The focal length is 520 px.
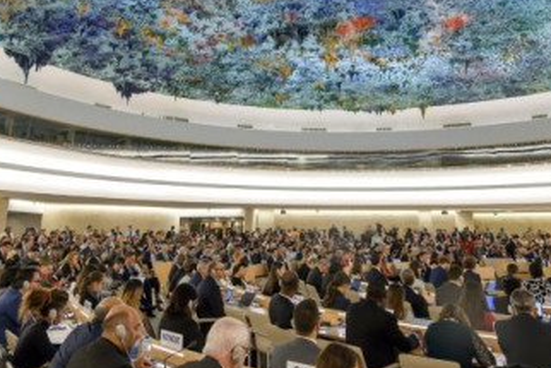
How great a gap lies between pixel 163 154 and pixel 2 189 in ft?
17.6

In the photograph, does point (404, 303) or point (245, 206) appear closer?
point (404, 303)

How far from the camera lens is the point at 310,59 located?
41.3 feet

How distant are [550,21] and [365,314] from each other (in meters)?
8.05

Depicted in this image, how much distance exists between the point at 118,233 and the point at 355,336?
15.6 metres

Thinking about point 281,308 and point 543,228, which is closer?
point 281,308

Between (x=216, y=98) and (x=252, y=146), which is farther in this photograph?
(x=252, y=146)

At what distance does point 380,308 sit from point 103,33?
337 inches

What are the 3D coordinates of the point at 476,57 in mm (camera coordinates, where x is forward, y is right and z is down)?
(12409, 4890, -3124)

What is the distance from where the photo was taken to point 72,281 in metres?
11.1

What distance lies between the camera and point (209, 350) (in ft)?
10.4

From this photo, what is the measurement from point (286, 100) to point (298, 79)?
2.25 metres

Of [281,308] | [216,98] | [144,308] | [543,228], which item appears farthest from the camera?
[543,228]

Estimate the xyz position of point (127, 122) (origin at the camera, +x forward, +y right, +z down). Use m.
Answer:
(16.47, -4.68, -2.03)

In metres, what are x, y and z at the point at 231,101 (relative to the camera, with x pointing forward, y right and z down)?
(16.90, -1.43, -2.76)

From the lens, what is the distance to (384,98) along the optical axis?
53.0 feet

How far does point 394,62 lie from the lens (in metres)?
12.8

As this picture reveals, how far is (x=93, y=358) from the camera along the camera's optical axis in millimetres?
3558

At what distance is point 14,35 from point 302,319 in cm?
955

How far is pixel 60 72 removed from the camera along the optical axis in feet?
45.8

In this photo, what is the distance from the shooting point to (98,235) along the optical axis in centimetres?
1835

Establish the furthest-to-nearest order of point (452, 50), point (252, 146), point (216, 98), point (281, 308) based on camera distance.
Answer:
1. point (252, 146)
2. point (216, 98)
3. point (452, 50)
4. point (281, 308)

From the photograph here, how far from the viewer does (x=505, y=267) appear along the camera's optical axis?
13.6 meters
